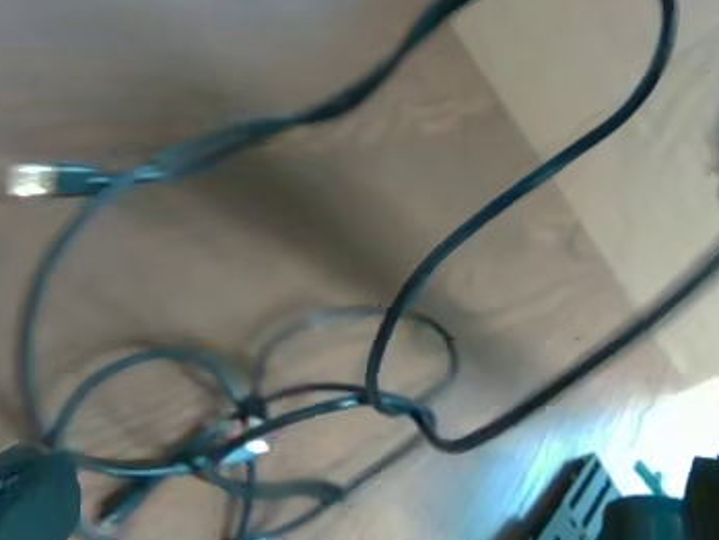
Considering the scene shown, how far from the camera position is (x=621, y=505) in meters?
0.446

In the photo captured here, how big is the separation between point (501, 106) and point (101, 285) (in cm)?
73.2

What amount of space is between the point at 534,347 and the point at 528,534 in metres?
0.218

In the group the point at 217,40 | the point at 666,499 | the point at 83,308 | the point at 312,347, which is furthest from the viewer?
the point at 217,40

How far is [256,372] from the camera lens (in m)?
0.477

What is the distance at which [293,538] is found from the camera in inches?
17.12

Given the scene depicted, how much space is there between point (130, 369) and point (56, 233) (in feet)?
0.323

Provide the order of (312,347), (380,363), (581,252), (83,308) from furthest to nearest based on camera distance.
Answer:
(581,252) → (380,363) → (312,347) → (83,308)

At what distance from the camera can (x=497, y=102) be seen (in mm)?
994

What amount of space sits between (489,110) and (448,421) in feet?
1.765

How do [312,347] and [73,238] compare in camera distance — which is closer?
[73,238]

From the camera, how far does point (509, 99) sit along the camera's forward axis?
3.288ft

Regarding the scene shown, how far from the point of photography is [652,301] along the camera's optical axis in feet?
3.130

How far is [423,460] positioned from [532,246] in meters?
0.394

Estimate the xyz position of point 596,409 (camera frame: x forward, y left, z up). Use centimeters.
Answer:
(76.1, -27.2, -15.9)

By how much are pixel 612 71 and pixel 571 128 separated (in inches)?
3.82

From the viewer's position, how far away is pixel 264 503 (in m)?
0.434

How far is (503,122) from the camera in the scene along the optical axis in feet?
3.206

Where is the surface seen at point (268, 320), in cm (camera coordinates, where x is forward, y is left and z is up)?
(50.7, 6.7, -3.7)

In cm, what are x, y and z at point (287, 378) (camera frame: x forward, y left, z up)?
(49.3, 5.2, -7.8)

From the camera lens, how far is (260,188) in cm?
56.8

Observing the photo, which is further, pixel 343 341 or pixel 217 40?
pixel 217 40

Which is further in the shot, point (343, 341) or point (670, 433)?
point (670, 433)
